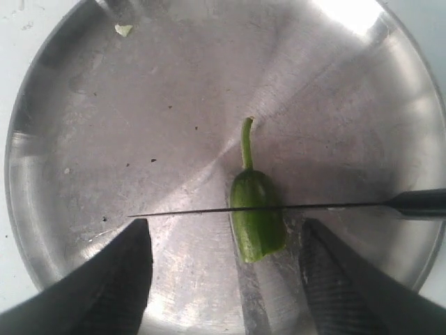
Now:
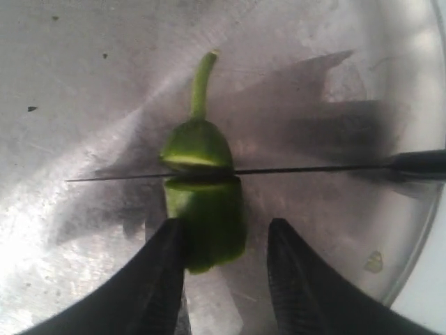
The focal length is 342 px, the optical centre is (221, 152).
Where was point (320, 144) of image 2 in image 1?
[345, 188]
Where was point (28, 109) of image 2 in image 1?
[151, 161]
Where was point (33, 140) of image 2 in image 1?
[153, 179]
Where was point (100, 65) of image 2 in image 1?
[193, 134]
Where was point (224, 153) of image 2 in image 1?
[266, 192]
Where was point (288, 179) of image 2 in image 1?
[319, 213]
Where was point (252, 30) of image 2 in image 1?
[292, 107]
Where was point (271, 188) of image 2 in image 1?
[305, 219]
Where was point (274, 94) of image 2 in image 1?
[308, 151]
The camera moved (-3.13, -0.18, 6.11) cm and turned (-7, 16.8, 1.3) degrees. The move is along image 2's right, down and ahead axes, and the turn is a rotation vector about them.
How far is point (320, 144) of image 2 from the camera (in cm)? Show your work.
Same point in image 1: (345, 188)
Lens distortion: small
Without the rotation = (345, 188) rotated by (7, -16.8, -1.3) degrees = (240, 143)
Parallax in x = 240 - 320 = -80 px
Pixels from centre = 240 - 221 = 19 px
Depth = (focal length * move right - pixels from centre * move ahead) / parallax = (342 * (-3.13) - 19 * 6.11) / (-80) = (-1070.46 - 116.09) / (-80) = -1186.55 / (-80) = 14.8 cm
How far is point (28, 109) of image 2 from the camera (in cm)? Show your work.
Same point in image 1: (151, 161)
Lens distortion: small
Without the rotation = (151, 161) rotated by (7, -16.8, -1.3) degrees = (35, 120)
Parallax in y = 120 - 109 = 11 px
Pixels from centre = 120 - 152 = -32 px
Depth = (focal length * move down - pixels from centre * move ahead) / parallax = (342 * (-0.18) - (-32) * 6.11) / 11 = (-61.56 - (-195.52)) / 11 = 133.96 / 11 = 12.2 cm
